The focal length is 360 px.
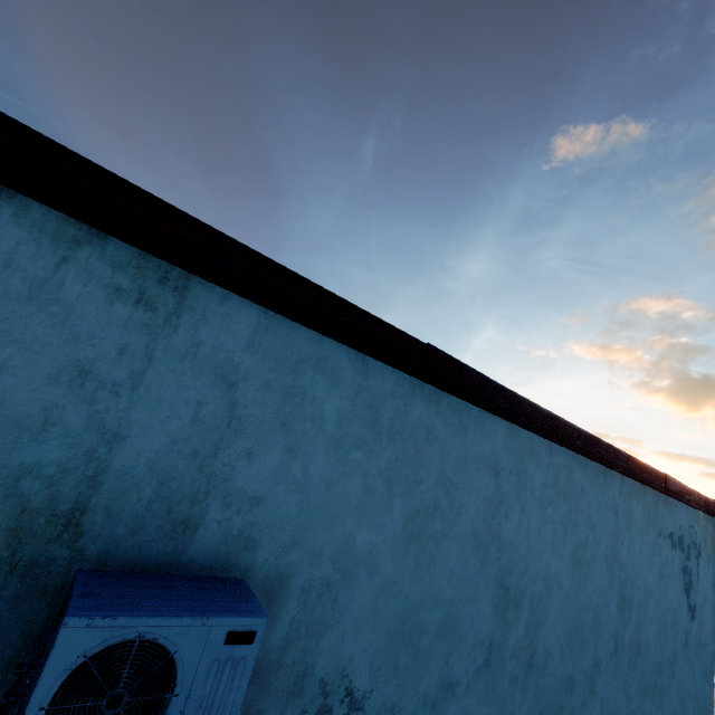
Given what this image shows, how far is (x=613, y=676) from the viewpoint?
4207 millimetres

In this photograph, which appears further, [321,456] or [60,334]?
[321,456]

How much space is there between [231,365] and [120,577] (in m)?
1.08

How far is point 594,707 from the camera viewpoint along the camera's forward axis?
3934 millimetres

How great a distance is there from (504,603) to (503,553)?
433mm

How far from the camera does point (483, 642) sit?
9.89ft

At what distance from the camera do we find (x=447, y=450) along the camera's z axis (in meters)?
2.91

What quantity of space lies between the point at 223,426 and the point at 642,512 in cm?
578

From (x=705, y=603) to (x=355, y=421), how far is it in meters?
7.90

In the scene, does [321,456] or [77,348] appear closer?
[77,348]

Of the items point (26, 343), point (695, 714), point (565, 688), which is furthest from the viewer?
point (695, 714)

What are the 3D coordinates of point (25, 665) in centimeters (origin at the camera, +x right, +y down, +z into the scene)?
(-127, 117, 136)

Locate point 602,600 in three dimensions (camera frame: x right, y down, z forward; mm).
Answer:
(2856, 2830, 4164)

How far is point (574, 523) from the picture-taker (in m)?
3.92

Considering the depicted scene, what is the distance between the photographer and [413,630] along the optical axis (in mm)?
2619

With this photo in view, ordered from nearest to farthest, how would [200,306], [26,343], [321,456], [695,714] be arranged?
[26,343] < [200,306] < [321,456] < [695,714]

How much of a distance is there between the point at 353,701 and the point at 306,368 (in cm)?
218

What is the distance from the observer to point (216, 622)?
1512 mm

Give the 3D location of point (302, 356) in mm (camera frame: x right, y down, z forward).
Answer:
(-349, -4, 2256)

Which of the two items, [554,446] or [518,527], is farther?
[554,446]

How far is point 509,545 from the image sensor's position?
3285mm

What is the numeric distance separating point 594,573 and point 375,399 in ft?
12.2

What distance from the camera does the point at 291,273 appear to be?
2.15 metres
